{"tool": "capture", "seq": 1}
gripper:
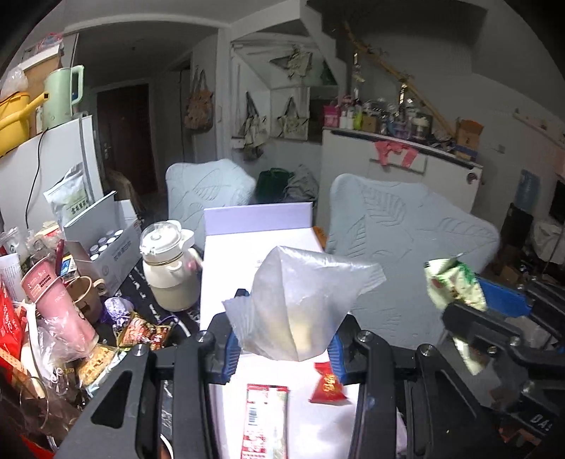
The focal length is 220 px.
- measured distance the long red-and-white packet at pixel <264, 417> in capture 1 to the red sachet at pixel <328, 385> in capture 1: 9.5cm.
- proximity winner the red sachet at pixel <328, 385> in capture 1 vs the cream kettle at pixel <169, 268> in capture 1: The red sachet.
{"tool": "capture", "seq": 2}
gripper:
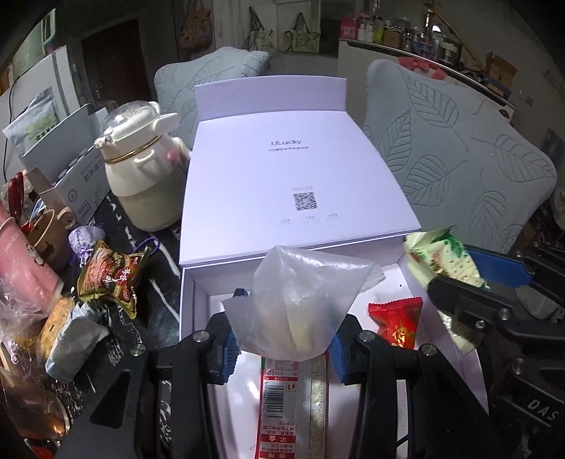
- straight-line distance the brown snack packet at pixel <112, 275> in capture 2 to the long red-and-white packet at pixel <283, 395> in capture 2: 20.3cm.
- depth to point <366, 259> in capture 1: 50.5cm.
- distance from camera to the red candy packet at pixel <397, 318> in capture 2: 15.7cm.
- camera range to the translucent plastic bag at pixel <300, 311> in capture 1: 8.2cm.
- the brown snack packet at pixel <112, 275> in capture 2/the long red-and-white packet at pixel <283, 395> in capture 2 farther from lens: The brown snack packet.
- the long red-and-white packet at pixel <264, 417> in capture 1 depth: 20.9cm.
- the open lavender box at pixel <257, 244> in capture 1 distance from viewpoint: 42.1cm.
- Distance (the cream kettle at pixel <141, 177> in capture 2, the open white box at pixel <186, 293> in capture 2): 13.5cm.
